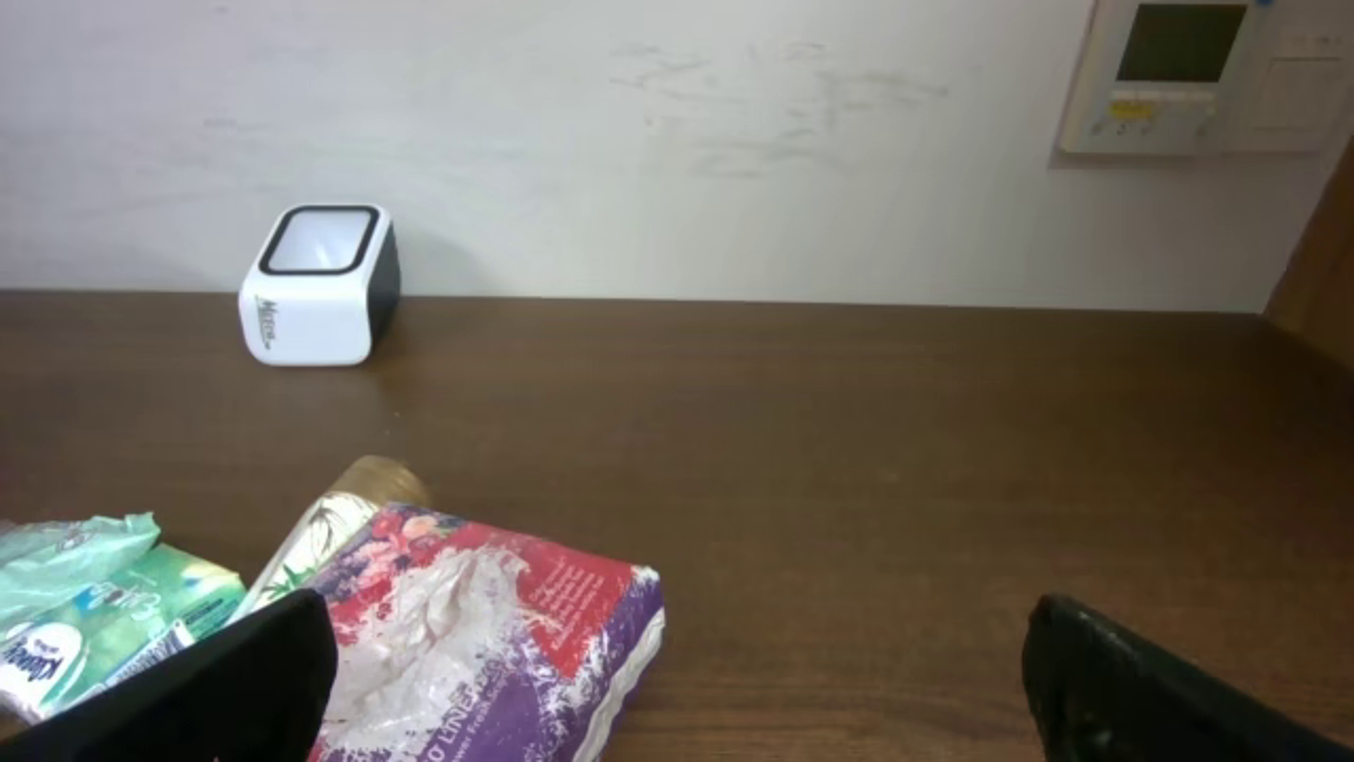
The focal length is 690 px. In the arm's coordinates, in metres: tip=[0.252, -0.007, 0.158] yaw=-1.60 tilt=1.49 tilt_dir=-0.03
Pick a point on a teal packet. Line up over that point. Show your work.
Teal packet: pixel (166, 602)
Where the gripper would land: below the picture
Error right in the picture ≈ -0.199 m
Error up in the picture ≈ 0.125 m
Picture right, in the arm's axes = (cos(yaw), sin(yaw)) = (cos(-1.60), sin(-1.60)) = (-0.029, -1.000)
Picture up, in the arm's axes = (-sin(yaw), cos(yaw)) = (1.000, -0.029)
Move = error right × picture right + error up × picture up = -0.199 × (-0.029, -1.000) + 0.125 × (1.000, -0.029) = (0.131, 0.195) m
Target = tip + move = (0.252, -0.007) + (0.131, 0.195) = (0.383, 0.188) m
Distance to move = √(0.131² + 0.195²) = 0.235 m
Lined up before moving (within 0.02 m)? 0.235 ≥ 0.02, so no
